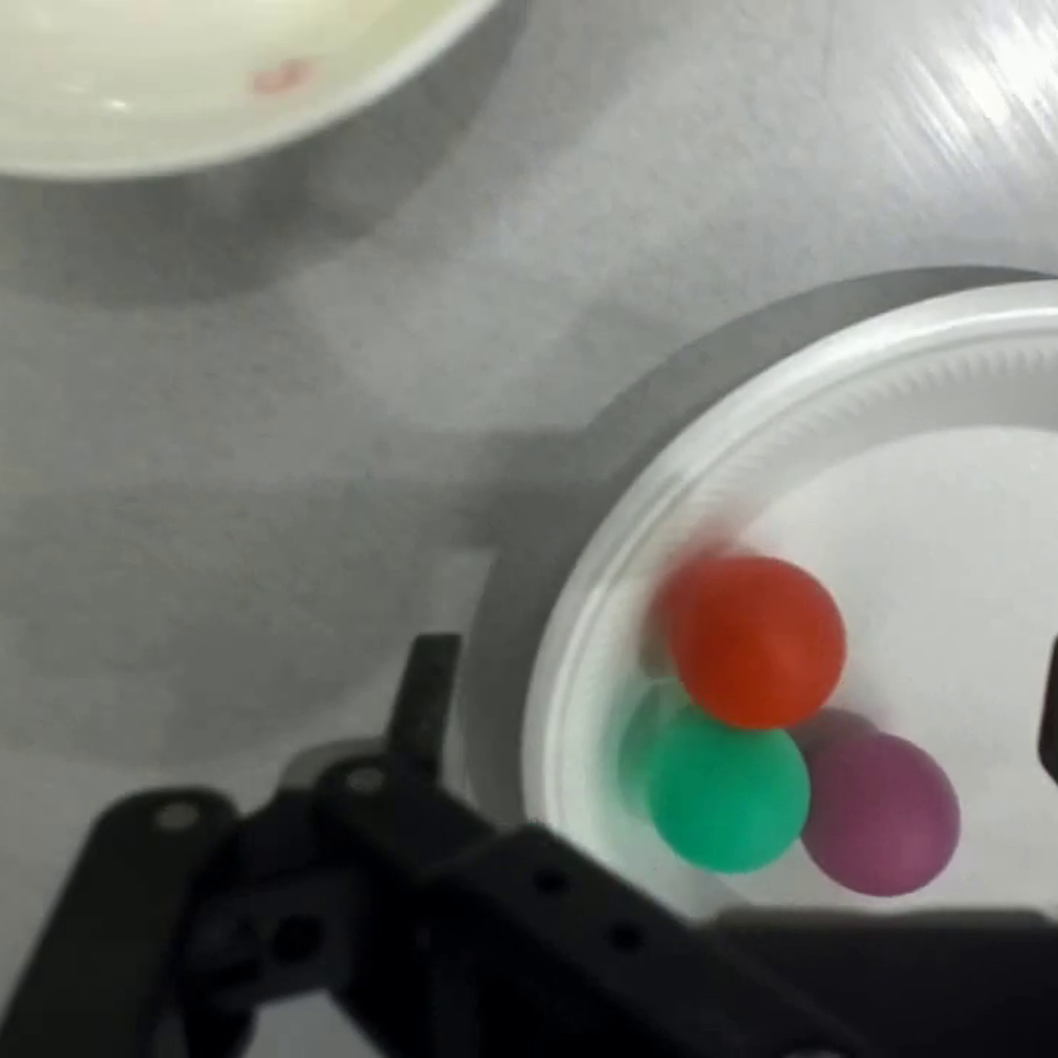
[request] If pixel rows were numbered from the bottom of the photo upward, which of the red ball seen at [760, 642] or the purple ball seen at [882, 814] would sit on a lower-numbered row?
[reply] The purple ball
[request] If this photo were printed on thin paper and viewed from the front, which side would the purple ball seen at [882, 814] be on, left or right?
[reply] Right
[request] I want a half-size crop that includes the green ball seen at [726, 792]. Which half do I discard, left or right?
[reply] Left
